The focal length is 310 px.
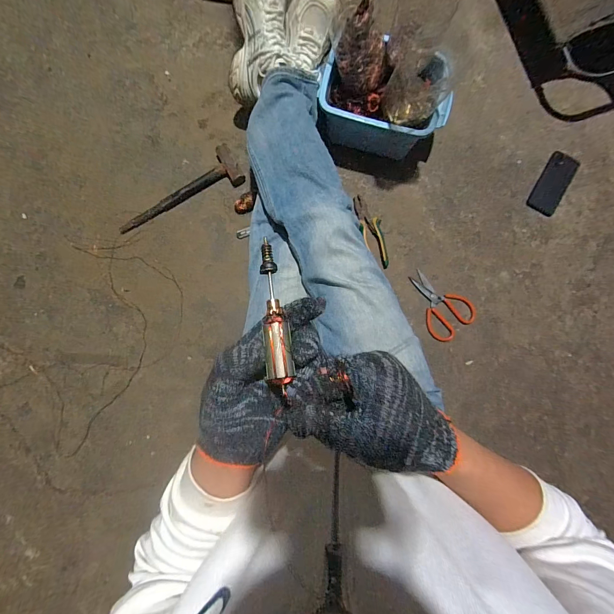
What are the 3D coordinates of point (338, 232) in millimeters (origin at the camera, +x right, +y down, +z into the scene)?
(54, -126, 514)

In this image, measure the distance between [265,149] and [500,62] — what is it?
0.637m

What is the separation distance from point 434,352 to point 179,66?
1.018 meters

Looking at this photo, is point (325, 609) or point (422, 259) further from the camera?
point (422, 259)

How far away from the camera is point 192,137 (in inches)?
31.83

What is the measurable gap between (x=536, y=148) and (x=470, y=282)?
0.360 meters

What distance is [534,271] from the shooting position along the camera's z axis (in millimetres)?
769

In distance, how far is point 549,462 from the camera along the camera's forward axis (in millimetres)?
792

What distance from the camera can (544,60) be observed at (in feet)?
2.286

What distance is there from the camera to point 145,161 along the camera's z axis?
819mm

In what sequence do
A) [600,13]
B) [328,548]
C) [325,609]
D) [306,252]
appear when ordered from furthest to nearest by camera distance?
[600,13] → [306,252] → [328,548] → [325,609]

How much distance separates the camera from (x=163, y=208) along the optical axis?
81.5cm

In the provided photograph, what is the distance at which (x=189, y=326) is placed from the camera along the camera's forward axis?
0.831 meters

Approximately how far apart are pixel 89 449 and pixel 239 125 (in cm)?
96.1

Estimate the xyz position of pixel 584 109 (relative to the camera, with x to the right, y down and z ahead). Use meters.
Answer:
(0.682, -0.485, 0.751)

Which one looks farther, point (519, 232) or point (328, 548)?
point (519, 232)

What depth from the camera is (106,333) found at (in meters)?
0.831

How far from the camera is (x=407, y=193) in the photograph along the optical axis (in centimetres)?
79.1

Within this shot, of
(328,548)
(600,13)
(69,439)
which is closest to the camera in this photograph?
(328,548)

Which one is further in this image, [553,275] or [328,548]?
[553,275]

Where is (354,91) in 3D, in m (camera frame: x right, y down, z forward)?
(0.103, -0.468, 0.663)

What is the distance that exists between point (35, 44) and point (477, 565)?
137.8 cm

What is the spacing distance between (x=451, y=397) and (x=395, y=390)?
710 millimetres
